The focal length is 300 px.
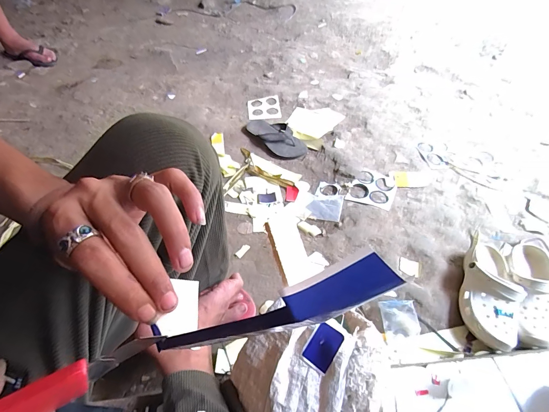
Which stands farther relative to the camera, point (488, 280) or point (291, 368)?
point (488, 280)

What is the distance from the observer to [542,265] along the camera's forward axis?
70.9 cm

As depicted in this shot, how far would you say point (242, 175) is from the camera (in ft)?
3.315

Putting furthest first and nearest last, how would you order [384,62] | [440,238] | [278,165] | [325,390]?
[384,62] > [278,165] > [440,238] > [325,390]

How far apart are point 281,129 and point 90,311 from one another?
91.2 centimetres

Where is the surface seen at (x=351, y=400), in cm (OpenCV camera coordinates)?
(9.8, 24.9, 38.2)

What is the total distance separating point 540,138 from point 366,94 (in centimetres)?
62.4

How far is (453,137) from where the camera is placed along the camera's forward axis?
1079 mm

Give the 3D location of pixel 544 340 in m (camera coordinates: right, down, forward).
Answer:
(0.542, 0.270, 0.600)

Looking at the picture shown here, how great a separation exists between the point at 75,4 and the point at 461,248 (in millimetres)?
2300

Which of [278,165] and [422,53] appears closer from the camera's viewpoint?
[278,165]

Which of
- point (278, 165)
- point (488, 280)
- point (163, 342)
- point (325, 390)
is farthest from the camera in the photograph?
point (278, 165)

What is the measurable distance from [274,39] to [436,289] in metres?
1.472

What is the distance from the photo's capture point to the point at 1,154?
28.9 centimetres

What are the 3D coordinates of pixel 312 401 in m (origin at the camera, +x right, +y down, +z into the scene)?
(0.049, 0.250, 0.381)

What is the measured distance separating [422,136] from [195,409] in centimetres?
110.0

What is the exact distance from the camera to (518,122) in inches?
43.22

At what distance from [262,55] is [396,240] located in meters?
1.177

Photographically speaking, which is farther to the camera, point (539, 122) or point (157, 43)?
point (157, 43)

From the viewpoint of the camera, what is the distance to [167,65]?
56.69 inches

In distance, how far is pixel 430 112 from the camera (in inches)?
45.52

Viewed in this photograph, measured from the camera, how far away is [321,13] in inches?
69.32

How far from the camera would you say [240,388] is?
0.427 meters
